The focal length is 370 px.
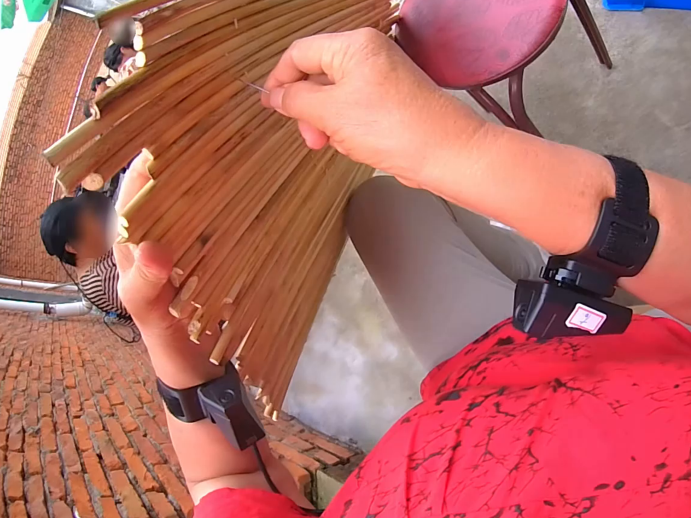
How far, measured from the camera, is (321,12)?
268mm

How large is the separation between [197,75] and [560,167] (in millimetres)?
191

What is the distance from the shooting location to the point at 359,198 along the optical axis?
0.542 meters

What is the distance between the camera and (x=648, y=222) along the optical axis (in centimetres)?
13.2

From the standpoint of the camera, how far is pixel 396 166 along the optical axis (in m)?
0.164

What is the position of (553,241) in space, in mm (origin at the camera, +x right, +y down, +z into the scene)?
(99, -7, 159)

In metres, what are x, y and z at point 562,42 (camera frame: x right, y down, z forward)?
(0.520, -0.540, 0.687)

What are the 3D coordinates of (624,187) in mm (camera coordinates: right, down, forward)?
(131, -32, 137)

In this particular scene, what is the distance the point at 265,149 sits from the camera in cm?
27.5

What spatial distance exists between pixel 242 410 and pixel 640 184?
28.6 cm

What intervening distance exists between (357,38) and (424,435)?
237 mm

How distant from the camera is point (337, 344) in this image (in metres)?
1.187

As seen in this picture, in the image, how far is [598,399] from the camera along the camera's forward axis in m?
0.175

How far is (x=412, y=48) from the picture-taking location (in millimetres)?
475

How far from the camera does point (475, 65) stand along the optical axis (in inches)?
15.56

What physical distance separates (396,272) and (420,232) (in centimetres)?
6.8

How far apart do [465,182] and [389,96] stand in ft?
0.168
